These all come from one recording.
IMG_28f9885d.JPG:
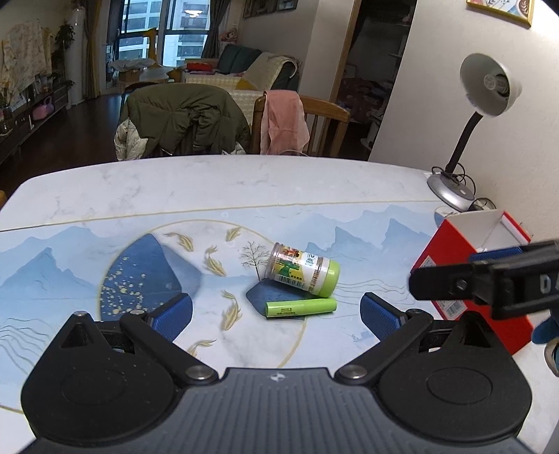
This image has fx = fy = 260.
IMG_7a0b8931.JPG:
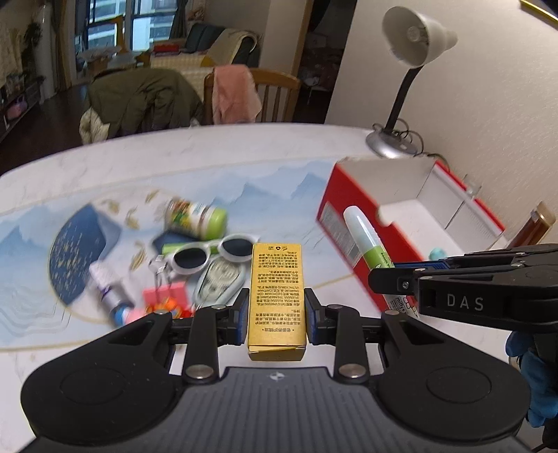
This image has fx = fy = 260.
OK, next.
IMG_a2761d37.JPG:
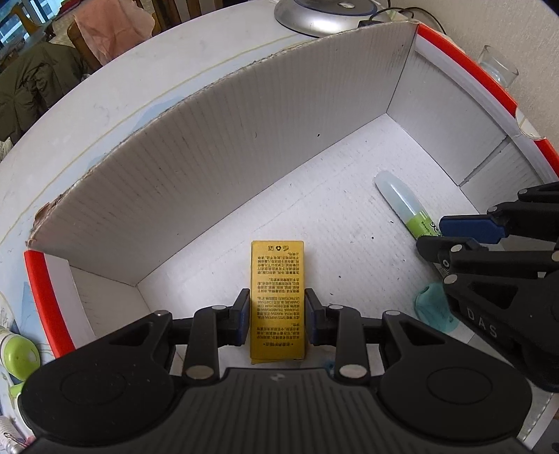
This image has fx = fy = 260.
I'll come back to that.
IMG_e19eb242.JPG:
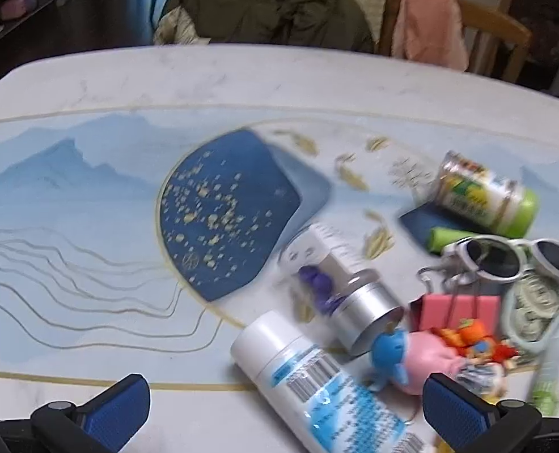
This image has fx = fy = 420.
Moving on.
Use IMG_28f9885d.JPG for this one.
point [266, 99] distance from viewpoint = 95.7 cm
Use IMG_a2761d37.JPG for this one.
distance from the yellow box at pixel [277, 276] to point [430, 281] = 11.9 cm
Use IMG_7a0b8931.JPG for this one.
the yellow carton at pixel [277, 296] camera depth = 13.6 cm
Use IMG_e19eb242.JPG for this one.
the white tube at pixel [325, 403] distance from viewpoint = 17.0 cm
